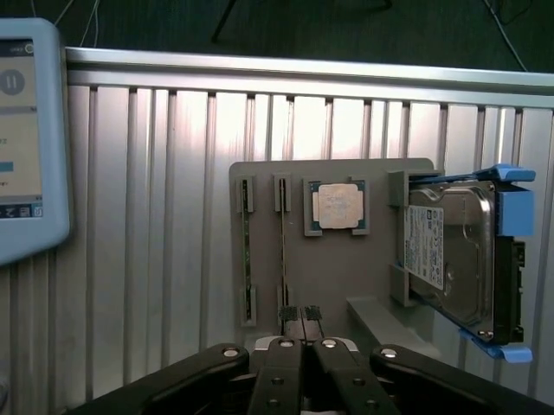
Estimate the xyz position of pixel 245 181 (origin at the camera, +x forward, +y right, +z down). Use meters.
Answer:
(0.323, -0.029, -0.028)

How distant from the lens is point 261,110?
34.8cm

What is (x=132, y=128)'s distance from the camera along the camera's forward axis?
347mm

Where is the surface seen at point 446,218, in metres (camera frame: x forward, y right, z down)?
(0.246, 0.124, 0.005)

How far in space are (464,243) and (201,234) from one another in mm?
238

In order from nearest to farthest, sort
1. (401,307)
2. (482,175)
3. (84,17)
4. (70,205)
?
(482,175)
(70,205)
(401,307)
(84,17)

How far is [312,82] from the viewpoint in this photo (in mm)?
348

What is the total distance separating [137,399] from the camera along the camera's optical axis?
78mm

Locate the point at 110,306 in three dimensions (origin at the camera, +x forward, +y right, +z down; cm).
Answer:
(35.3, -17.3, 9.9)

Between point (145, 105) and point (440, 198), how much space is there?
0.947ft

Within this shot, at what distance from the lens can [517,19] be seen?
1.19m

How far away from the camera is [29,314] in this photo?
352mm

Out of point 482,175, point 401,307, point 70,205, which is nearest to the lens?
point 482,175

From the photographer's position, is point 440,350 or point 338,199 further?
point 440,350

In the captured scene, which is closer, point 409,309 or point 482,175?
point 482,175

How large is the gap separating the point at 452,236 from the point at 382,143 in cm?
14.4

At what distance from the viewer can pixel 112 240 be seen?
13.74 inches

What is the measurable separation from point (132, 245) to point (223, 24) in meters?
1.01

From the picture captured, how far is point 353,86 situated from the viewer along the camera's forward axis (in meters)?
0.35

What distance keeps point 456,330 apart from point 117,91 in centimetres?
43.5

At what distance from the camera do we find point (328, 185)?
0.33 meters

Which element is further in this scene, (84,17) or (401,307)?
(84,17)

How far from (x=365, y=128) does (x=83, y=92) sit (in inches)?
11.40
